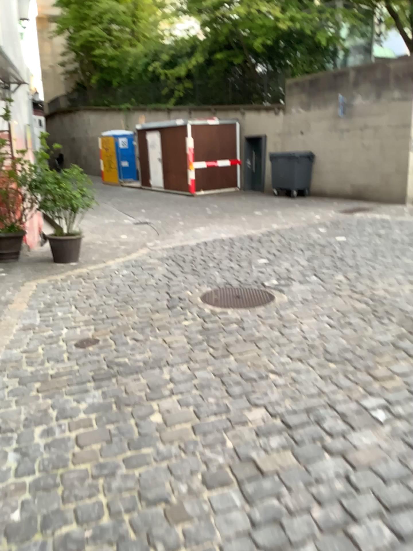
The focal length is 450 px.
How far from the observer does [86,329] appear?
3756mm

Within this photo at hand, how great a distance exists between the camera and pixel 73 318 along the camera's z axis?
4031 millimetres

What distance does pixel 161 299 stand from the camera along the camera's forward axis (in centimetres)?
447

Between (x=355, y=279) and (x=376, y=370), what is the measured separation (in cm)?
210

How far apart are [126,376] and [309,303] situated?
201 centimetres

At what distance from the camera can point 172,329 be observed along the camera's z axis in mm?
3680

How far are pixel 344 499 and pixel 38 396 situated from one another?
1.79 m

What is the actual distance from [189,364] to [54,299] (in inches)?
85.2

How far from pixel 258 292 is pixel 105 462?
2.69 meters

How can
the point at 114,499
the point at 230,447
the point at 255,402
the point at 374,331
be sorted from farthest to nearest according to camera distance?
the point at 374,331 > the point at 255,402 > the point at 230,447 > the point at 114,499

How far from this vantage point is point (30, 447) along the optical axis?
87.3 inches

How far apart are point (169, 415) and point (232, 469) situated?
0.54m

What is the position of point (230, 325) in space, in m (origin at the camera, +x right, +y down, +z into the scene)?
(0.19, 0.42, 3.73)

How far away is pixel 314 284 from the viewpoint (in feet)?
15.8

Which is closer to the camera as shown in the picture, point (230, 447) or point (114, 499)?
point (114, 499)

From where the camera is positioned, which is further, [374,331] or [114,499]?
[374,331]

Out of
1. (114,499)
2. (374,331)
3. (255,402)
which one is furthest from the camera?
(374,331)

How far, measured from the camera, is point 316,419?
239 cm

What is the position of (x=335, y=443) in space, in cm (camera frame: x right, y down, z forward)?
(62, 82, 220)

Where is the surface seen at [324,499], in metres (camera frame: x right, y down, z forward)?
(0.48, 0.93, 1.86)

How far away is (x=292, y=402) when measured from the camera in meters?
2.55

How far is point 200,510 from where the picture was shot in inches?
71.7
